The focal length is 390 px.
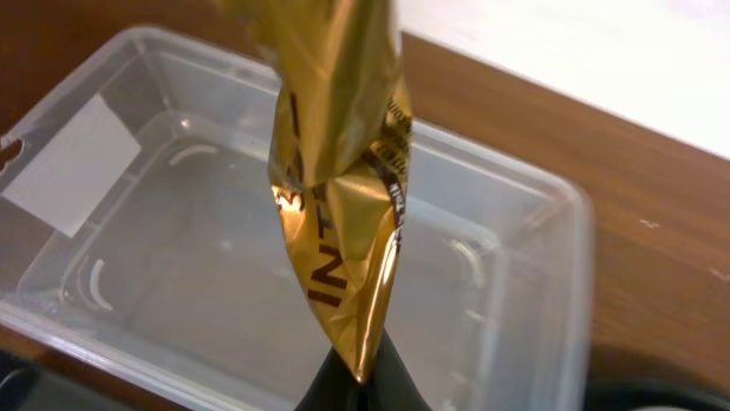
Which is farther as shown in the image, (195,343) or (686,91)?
(686,91)

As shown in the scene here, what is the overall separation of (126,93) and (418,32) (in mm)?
326

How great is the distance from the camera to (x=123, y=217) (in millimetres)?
315

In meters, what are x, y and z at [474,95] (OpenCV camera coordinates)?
(0.126, -0.127, 0.442)

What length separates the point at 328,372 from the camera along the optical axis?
0.223 feet

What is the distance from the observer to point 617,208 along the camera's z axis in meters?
0.387

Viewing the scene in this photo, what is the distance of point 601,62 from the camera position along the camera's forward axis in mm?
407

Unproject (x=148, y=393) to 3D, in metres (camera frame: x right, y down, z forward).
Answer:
(-0.149, 0.129, 0.260)

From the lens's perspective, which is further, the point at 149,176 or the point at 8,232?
the point at 149,176

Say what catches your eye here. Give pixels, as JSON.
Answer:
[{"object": "shiny gold-brown wrapper", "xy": [341, 195]}, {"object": "clear box", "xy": [521, 265]}]

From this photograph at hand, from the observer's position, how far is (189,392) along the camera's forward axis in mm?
252

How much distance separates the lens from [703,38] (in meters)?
0.353

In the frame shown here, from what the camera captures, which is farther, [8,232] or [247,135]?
[247,135]

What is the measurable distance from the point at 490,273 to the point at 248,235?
0.208 metres

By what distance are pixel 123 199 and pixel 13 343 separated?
12.4 centimetres

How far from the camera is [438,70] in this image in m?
0.455

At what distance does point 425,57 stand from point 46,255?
420 mm

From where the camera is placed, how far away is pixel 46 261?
288 mm
